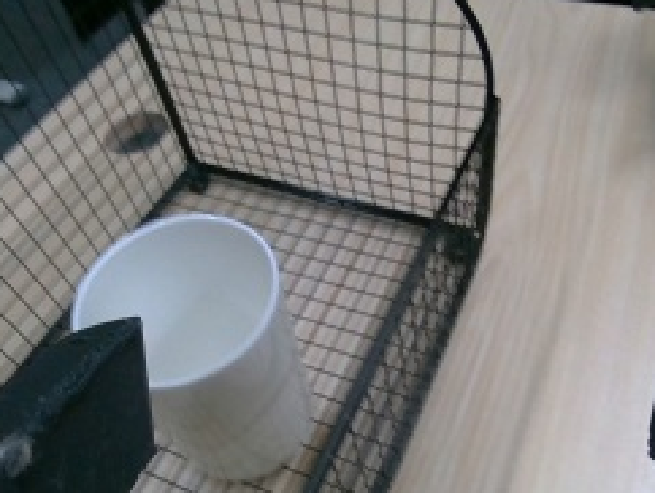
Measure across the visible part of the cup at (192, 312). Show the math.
Actual size ≈ 11.9 cm
Opposite edges: (126, 236), (305, 443)
Size in pixels = √((305 − 126)² + (443 − 236)²) = 274 px
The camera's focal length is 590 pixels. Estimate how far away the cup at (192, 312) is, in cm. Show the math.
Depth = focal length × actual size ÷ size in pixels = 590 × 11.9 ÷ 274 = 25.6 cm
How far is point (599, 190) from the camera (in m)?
0.359
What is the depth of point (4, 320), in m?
0.345
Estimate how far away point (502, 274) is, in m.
0.329
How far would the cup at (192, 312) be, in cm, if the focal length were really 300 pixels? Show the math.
Depth = focal length × actual size ÷ size in pixels = 300 × 11.9 ÷ 274 = 13.0 cm
